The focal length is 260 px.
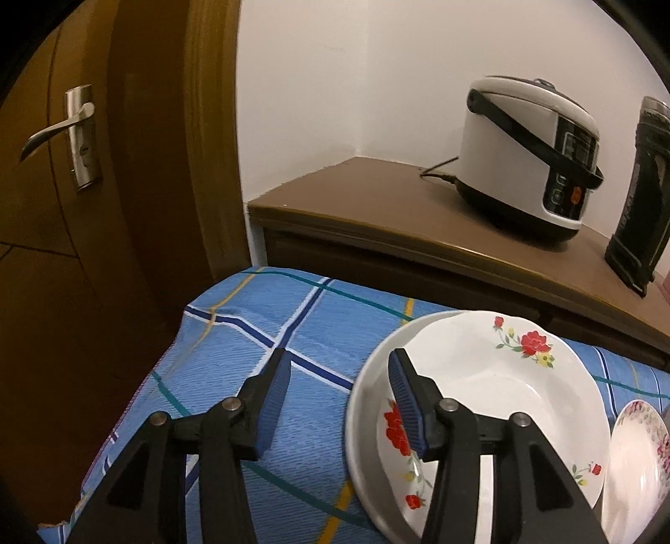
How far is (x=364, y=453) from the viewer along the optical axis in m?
0.115

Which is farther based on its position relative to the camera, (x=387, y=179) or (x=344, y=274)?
(x=387, y=179)

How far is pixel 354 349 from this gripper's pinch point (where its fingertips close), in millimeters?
53

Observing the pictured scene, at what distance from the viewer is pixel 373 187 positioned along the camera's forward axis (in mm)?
355

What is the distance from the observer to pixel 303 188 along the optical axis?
333 millimetres

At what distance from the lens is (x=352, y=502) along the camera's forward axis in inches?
3.96

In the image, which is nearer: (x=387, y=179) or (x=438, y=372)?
(x=438, y=372)

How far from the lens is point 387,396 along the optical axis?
0.405 feet

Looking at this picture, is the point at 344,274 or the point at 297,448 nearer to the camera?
the point at 297,448

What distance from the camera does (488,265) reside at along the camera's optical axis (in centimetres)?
21.7

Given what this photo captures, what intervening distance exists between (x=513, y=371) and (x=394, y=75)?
0.614 m

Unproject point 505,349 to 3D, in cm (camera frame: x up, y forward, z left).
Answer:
(-4.5, 15.9, -12.6)

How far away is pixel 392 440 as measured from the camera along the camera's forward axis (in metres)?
0.104

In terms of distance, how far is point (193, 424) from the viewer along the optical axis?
0.071 meters

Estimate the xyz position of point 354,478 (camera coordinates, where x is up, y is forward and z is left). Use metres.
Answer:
(-0.098, 0.106, -0.009)

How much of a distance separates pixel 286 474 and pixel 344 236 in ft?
0.726

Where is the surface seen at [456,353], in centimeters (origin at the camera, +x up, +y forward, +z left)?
(-4.4, 15.6, -8.0)

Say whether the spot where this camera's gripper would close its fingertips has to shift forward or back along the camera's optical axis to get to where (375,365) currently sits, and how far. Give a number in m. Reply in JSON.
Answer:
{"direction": "forward", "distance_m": 0.032}

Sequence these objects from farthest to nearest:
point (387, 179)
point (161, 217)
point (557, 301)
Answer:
point (387, 179) → point (161, 217) → point (557, 301)

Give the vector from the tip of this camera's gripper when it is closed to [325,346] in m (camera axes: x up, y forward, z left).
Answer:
(-0.007, 0.050, 0.008)

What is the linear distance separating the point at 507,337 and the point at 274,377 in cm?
16.6

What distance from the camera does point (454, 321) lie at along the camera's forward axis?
0.536ft

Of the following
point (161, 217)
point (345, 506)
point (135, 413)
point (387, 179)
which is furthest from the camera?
point (387, 179)

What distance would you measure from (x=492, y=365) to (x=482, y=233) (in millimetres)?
162

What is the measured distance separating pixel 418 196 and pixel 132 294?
48.5cm

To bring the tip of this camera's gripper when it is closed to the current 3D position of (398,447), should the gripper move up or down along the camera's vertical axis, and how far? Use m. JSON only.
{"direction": "down", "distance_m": 0.040}

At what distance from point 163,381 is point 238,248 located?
18.0 cm
